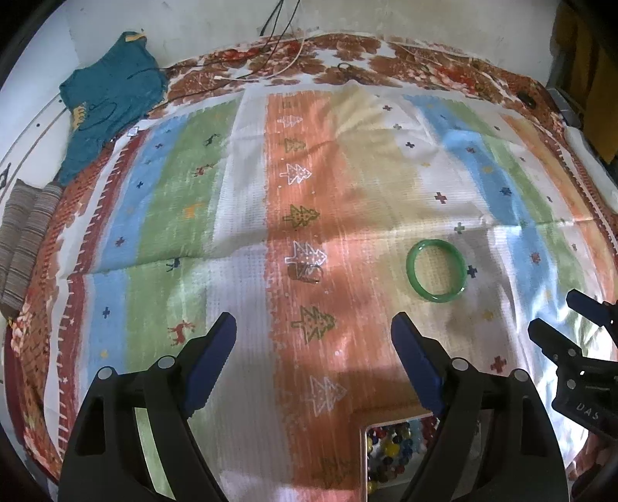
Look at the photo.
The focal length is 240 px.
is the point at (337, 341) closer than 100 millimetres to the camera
nope
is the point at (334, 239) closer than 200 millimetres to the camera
nope
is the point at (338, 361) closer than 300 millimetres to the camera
yep
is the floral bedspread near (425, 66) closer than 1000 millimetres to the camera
yep
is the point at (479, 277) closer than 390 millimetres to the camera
yep
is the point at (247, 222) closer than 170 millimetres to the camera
nope
